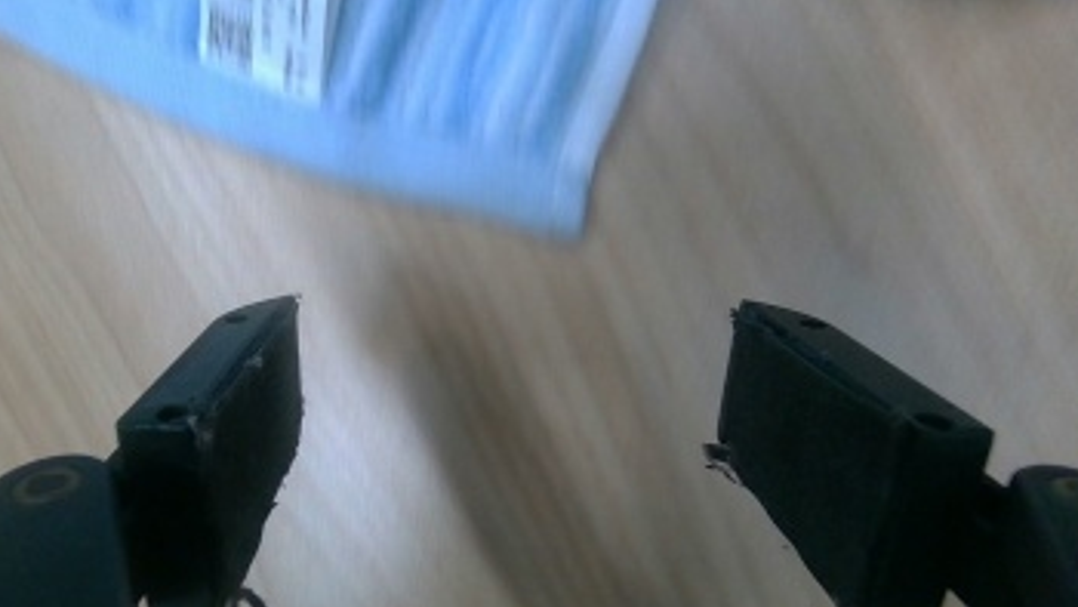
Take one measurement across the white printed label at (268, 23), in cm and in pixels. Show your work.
Real size ≈ 2.6 cm
Edges: (201, 23), (331, 23)
Size in pixels = 331 - 201 = 130 px
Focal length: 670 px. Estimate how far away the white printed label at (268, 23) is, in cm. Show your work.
Distance = focal length × real size / size in pixels = 670 × 2.6 / 130 = 13.4 cm
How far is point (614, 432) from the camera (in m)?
0.13
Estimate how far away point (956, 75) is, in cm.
12.5
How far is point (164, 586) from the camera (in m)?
0.07
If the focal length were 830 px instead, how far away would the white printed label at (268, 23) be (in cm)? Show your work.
Distance = focal length × real size / size in pixels = 830 × 2.6 / 130 = 16.6 cm
